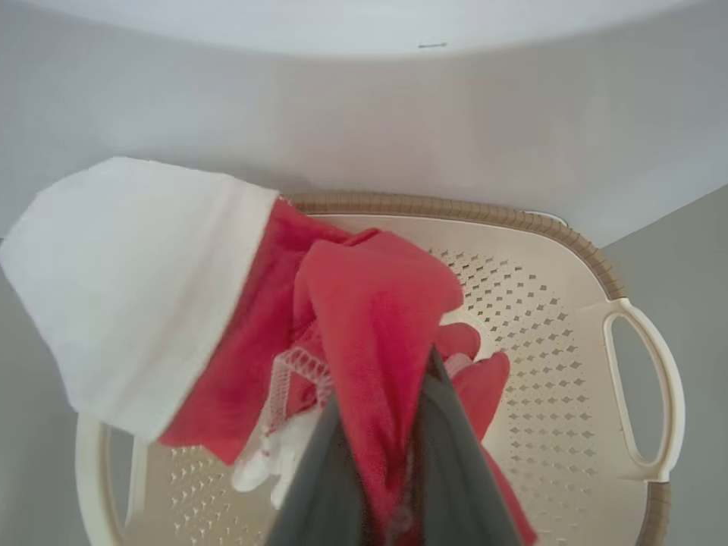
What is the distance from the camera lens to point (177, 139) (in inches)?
7.72

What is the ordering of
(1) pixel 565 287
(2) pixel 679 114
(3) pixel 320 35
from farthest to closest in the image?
(1) pixel 565 287
(2) pixel 679 114
(3) pixel 320 35

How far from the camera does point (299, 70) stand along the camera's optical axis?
0.511ft

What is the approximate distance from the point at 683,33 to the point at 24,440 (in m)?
0.44

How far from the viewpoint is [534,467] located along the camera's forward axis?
9.03 inches

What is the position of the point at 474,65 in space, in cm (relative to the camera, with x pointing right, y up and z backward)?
(4.6, 8.7, -15.3)

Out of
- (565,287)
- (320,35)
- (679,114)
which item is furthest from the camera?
(565,287)

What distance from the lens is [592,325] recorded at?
8.57 inches

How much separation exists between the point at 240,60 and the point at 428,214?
0.14 meters

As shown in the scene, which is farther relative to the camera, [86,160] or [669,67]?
[86,160]

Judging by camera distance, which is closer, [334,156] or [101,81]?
[101,81]

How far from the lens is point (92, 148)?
0.20m

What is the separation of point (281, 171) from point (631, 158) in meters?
0.21

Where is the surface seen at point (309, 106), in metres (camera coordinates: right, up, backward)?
(-0.025, 0.077, -0.175)

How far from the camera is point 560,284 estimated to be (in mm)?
235

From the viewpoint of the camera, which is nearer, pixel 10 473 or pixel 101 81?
pixel 101 81

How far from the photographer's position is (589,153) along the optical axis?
0.21 metres

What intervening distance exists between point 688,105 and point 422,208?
149 millimetres

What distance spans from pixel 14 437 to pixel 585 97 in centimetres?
41.3

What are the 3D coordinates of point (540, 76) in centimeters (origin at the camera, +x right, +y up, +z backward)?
(7.7, 8.7, -15.7)

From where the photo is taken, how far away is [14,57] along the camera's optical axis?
0.15 metres

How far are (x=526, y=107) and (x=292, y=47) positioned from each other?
0.11 meters

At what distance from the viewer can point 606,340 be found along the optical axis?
21.0 cm
